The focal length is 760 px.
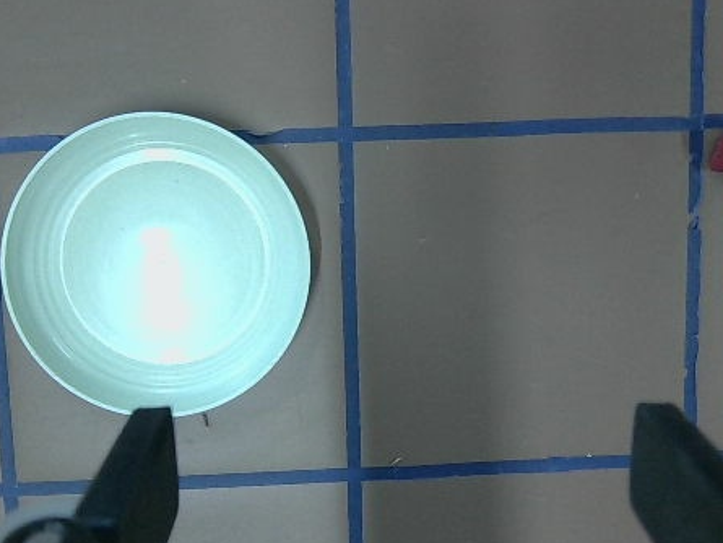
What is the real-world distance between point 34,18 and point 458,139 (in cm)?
28.8

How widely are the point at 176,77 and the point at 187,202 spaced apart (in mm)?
83

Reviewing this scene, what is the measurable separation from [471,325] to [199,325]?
18.7 cm

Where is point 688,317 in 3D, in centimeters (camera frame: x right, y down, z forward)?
(22.8, 3.2, 53.7)

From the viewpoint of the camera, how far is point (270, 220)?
0.50 meters

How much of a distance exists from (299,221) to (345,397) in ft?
0.42

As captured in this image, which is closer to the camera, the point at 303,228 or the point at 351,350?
the point at 303,228

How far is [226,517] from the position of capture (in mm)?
539

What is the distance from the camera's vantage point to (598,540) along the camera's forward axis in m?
0.56

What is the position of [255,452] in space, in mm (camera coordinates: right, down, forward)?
(-74, 126, 534)

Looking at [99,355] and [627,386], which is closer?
[99,355]

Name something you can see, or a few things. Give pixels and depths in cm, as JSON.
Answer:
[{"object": "mint plate", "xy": [153, 264], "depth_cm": 50.6}]

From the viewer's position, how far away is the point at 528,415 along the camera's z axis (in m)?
0.54

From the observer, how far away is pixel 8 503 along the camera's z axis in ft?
1.73

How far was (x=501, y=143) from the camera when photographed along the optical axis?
0.51 m

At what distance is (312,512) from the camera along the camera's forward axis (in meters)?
0.54

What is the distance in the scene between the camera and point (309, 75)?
497 millimetres
